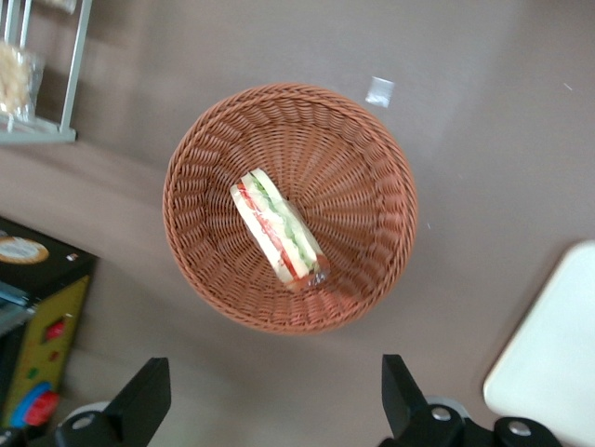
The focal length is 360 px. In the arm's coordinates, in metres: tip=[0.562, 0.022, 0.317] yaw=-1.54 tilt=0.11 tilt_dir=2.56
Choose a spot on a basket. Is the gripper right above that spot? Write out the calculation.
Basket: at (358, 196)
Where the gripper would land: (301, 224)
Offset right in the picture ≈ 0.067 m
Offset up in the picture ≈ 0.017 m
Picture right, in the arm's axes = (cos(yaw), sin(yaw)) = (cos(-1.54), sin(-1.54)) = (0.031, -1.000)
Picture up, in the arm's axes = (-sin(yaw), cos(yaw)) = (1.000, 0.031)
Move = offset right × picture right + offset up × picture up = 0.067 × (0.031, -1.000) + 0.017 × (1.000, 0.031) = (0.019, -0.066) m
New position = tip + move = (0.562, 0.022) + (0.019, -0.066) = (0.581, -0.044) m
Length of the move = √(0.019² + (-0.066)²) = 0.069 m
Lined up (within 0.02 m)? 0.069 ≥ 0.02, so no
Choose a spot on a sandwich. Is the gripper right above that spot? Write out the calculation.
Sandwich: at (279, 229)
Where the gripper would land: (301, 224)
Offset right in the picture ≈ -0.023 m
Offset up in the picture ≈ -0.004 m
Picture right, in the arm's axes = (cos(yaw), sin(yaw)) = (cos(-1.54), sin(-1.54)) = (0.031, -1.000)
Picture up, in the arm's axes = (-sin(yaw), cos(yaw)) = (1.000, 0.031)
Move = offset right × picture right + offset up × picture up = -0.023 × (0.031, -1.000) + (-0.004) × (1.000, 0.031) = (-0.005, 0.023) m
New position = tip + move = (0.562, 0.022) + (-0.005, 0.023) = (0.557, 0.045) m
Length of the move = √((-0.005)² + 0.023²) = 0.024 m
Lined up (within 0.02 m)? 0.024 ≥ 0.02, so no
